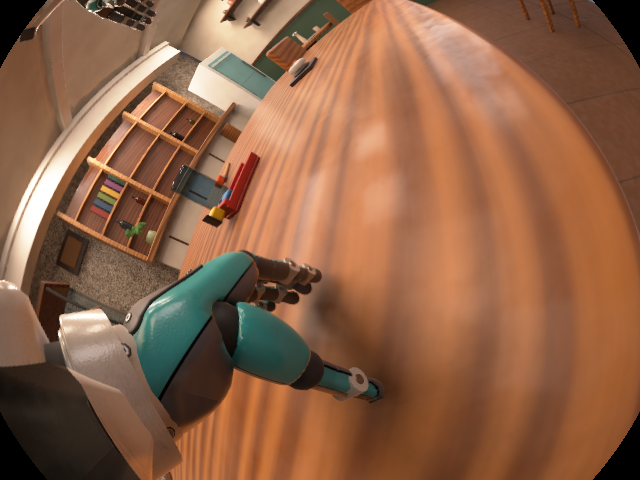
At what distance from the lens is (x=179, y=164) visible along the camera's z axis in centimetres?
265.4

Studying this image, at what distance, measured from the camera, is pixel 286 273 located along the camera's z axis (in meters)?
0.106

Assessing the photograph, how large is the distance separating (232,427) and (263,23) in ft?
16.779

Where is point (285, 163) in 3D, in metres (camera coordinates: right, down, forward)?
(-0.049, -0.109, 0.297)

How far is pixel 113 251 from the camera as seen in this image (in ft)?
7.160

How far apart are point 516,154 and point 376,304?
11.0 cm

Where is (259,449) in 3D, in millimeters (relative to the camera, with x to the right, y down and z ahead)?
(-50, 172, 116)

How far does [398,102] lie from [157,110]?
4.012 meters

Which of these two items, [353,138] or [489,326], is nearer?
[489,326]

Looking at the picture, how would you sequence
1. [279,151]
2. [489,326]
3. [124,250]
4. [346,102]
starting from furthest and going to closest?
[124,250], [279,151], [346,102], [489,326]

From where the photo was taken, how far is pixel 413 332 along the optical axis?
8.7cm

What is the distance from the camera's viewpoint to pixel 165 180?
2.483 meters

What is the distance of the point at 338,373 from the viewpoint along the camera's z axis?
0.067m

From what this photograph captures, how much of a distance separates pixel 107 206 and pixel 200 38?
406.1 cm

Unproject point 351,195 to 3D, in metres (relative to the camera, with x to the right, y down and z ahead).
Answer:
(0.023, -0.033, 0.159)

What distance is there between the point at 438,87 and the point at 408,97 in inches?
1.18

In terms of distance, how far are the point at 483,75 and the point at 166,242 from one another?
2576mm

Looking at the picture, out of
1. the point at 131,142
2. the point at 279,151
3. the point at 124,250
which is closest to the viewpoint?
the point at 279,151

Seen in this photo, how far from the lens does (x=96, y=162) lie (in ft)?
5.437

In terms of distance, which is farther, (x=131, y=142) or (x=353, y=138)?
(x=131, y=142)

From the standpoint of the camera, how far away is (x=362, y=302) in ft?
0.380

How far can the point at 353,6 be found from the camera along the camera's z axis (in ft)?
2.639

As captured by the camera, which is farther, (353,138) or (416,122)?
(353,138)
